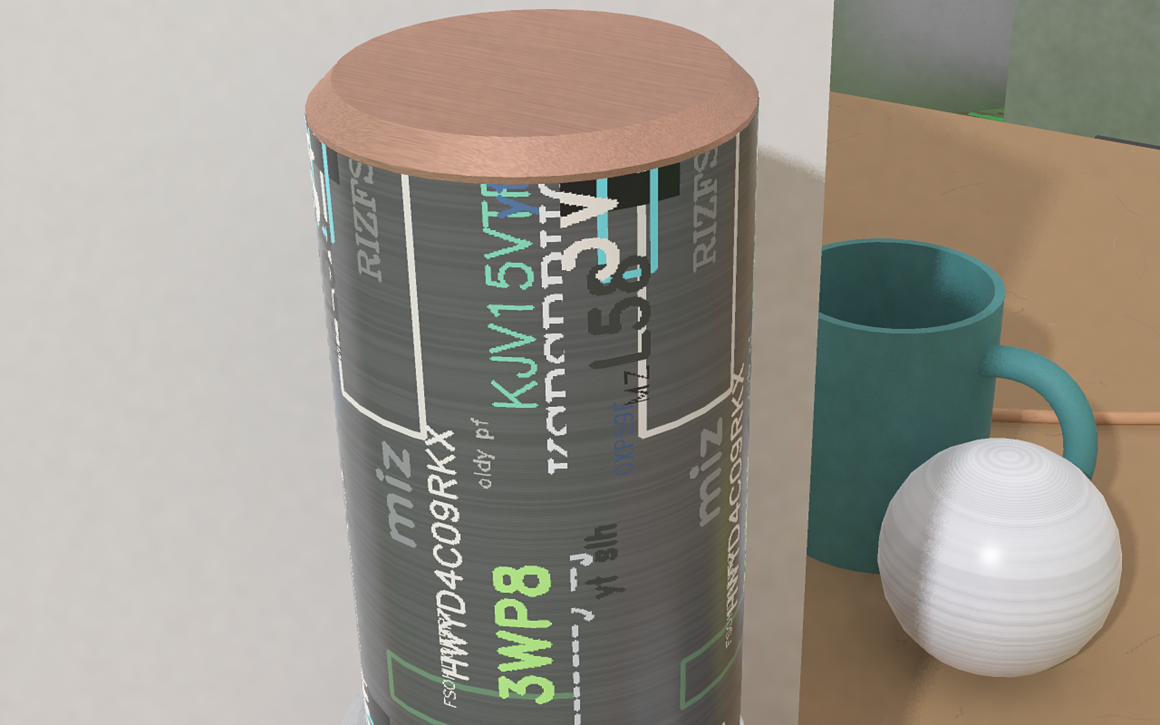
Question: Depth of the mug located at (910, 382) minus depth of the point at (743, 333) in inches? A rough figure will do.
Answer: ~10 in

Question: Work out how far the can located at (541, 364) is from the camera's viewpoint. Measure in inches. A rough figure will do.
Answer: ~9 in

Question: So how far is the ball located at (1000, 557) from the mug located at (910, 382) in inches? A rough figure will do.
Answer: ~3 in

